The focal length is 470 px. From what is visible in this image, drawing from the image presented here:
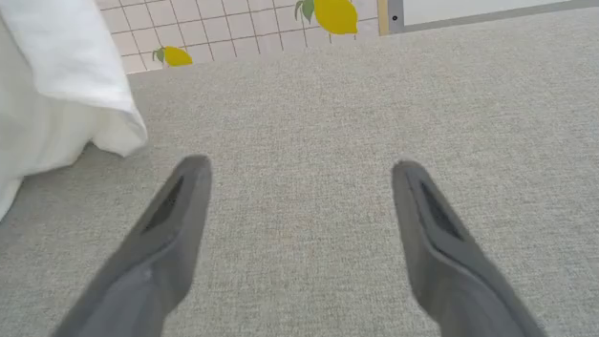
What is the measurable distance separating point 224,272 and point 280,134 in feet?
0.35

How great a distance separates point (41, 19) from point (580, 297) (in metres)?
0.26

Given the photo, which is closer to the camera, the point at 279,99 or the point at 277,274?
the point at 277,274

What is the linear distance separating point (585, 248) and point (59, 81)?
0.25 m

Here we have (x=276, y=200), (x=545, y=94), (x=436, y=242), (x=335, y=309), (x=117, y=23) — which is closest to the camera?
(x=436, y=242)

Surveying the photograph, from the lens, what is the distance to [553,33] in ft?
1.20

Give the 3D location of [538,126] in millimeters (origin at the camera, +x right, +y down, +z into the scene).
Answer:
(136, -24, 270)

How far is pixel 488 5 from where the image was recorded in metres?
1.06

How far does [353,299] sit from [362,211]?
1.93 inches

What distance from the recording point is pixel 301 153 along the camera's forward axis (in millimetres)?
276

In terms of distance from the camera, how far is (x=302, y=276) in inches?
8.24

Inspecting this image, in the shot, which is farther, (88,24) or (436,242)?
(88,24)

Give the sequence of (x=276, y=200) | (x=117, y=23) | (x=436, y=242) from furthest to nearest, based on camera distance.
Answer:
(x=117, y=23)
(x=276, y=200)
(x=436, y=242)

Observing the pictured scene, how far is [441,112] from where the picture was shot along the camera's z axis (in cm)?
29.3

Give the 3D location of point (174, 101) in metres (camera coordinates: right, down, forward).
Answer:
(-0.095, -0.051, 0.353)

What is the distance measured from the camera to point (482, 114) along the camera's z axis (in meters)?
0.29

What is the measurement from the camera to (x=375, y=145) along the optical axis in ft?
0.89

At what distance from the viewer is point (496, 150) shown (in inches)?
10.16

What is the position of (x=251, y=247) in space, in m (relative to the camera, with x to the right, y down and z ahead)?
(-0.022, 0.037, 0.225)

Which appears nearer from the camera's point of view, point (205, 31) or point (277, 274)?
point (277, 274)

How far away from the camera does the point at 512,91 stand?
0.994 feet

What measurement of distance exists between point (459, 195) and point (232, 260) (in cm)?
11.3

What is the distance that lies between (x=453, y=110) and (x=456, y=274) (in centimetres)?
23.0
